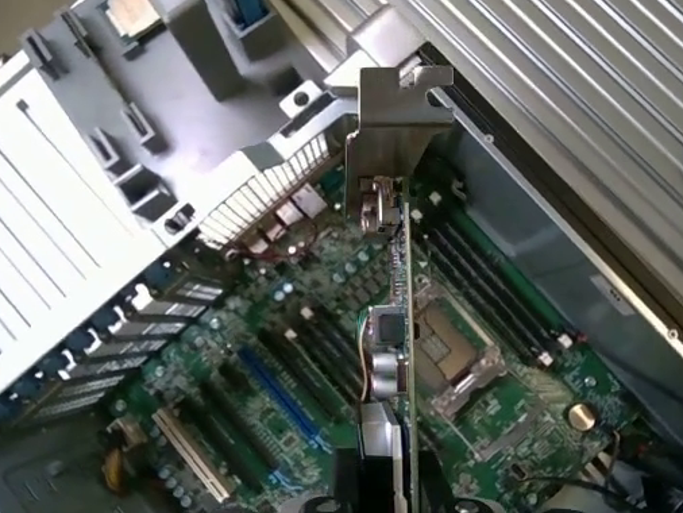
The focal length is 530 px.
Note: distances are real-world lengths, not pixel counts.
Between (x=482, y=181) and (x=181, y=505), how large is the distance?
333 millimetres

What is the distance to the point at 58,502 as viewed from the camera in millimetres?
317

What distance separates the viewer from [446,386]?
0.411m

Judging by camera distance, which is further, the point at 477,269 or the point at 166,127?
the point at 166,127

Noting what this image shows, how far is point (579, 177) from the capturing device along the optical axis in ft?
1.477

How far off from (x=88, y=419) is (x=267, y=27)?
0.349 meters

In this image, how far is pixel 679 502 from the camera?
386mm

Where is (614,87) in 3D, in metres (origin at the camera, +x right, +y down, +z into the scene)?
(0.237, -0.147, 0.459)

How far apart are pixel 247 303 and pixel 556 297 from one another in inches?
9.42

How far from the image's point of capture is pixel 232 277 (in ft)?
1.408

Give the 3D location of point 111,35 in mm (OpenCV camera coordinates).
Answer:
(-207, -198, 478)

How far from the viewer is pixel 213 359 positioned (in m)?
0.426

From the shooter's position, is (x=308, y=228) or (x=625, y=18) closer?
(x=308, y=228)

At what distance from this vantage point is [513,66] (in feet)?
1.527

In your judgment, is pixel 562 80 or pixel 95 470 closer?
pixel 95 470

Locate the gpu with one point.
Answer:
(388, 343)

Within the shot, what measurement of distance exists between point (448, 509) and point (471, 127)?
226 mm

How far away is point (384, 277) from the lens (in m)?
0.421
